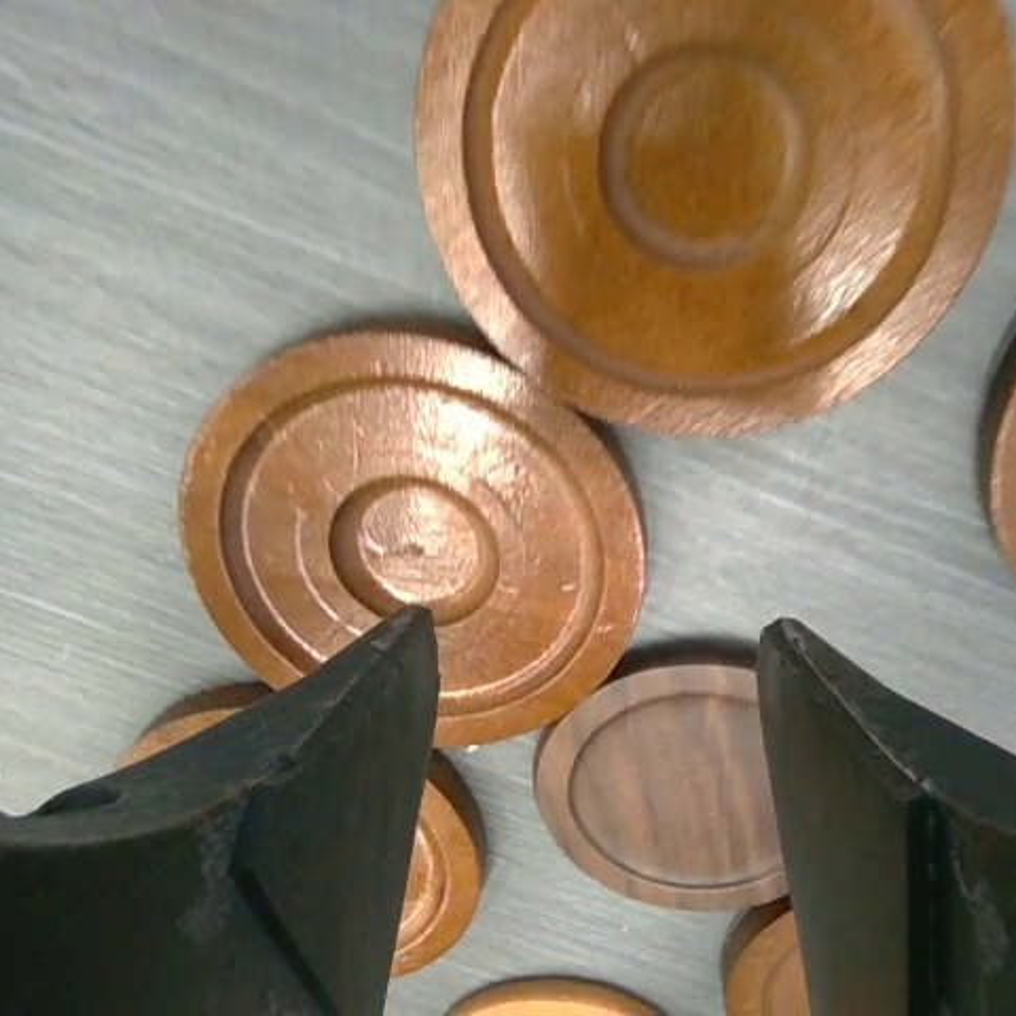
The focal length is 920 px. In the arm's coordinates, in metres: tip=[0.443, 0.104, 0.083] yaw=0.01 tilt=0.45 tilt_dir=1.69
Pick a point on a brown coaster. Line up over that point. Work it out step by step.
Brown coaster: pixel (714, 168)
Going straight down, the gripper lands at: (612, 487)
Error right in the image ≈ 0.020 m
Error up in the image ≈ 0.068 m
Image right, in the arm's axes = (cos(yaw), sin(yaw)) = (cos(0.01), sin(0.01)) = (1.000, 0.010)
Image up, in the arm's axes = (-sin(yaw), cos(yaw)) = (-0.010, 1.000)
Move = error right × image right + error up × image up = 0.020 × (1.000, 0.010) + 0.068 × (-0.010, 1.000) = (0.019, 0.068) m
Target = tip + move = (0.443, 0.104) + (0.019, 0.068) = (0.462, 0.172) m
Length of the move = √(0.019² + 0.068²) = 0.071 m
Lined up before moving (within 0.02 m)? 0.071 ≥ 0.02, so no
